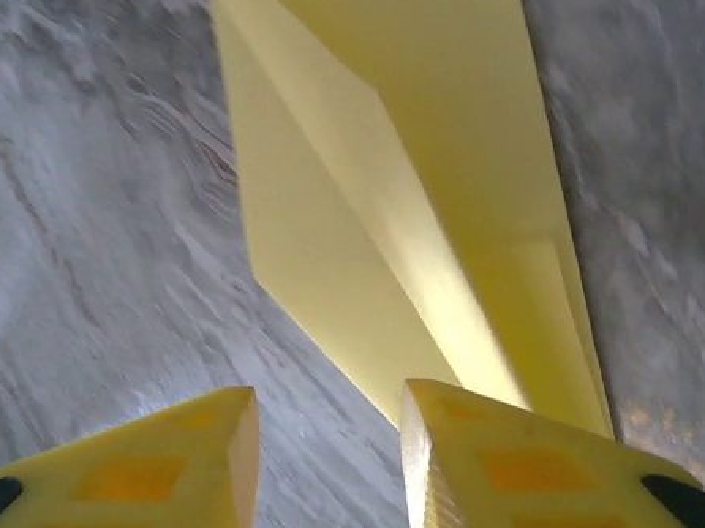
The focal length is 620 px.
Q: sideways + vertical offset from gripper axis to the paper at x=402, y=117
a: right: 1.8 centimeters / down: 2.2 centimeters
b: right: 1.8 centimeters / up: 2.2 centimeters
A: b
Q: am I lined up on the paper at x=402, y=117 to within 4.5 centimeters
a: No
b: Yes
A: b
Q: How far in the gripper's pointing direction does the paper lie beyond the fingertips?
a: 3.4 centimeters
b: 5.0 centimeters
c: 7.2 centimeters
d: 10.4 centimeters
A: c
